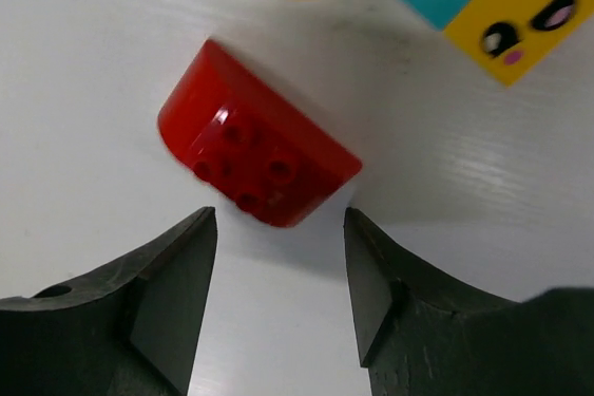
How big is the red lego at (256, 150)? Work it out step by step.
True size ≈ 5.5 cm
Endpoints: (177, 85), (320, 203)
Size in pixels = √((320 - 177)² + (203 - 85)²) = 185 px
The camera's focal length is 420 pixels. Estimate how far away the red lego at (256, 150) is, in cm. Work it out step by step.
Distance from the camera = focal length · true size / size in pixels = 420 · 5.5 / 185 = 12.5 cm
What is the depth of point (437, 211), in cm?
14.0
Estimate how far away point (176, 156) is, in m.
0.125
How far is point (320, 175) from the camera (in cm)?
12.0
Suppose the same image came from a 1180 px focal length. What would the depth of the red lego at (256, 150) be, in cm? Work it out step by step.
Distance from the camera = focal length · true size / size in pixels = 1180 · 5.5 / 185 = 35.1 cm
